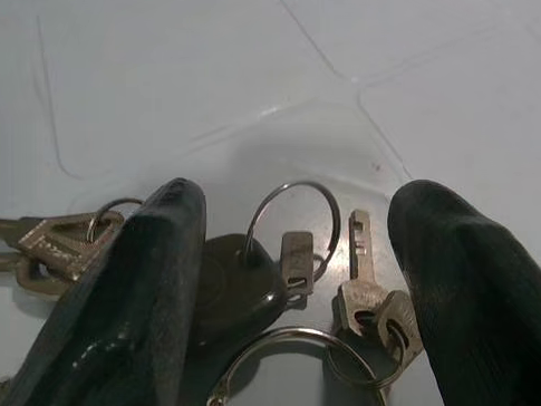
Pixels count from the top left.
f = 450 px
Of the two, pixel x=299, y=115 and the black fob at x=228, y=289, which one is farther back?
Between the black fob at x=228, y=289 and pixel x=299, y=115, the one that lies farther from the camera is pixel x=299, y=115.

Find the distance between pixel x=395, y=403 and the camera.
The camera's distance to pixel x=395, y=403 comes out to 109 mm.

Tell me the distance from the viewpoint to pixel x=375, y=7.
The distance between the lens and pixel x=375, y=7 is 219 mm.

